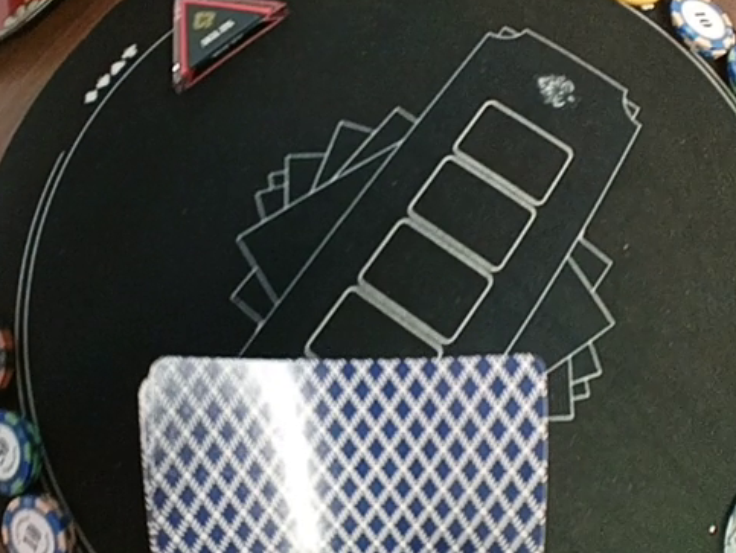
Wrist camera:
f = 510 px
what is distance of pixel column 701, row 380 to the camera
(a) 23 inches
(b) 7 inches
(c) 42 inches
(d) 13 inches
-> b
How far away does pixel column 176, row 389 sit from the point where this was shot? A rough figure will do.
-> 3 inches
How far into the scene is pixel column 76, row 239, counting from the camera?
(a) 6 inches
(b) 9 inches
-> b
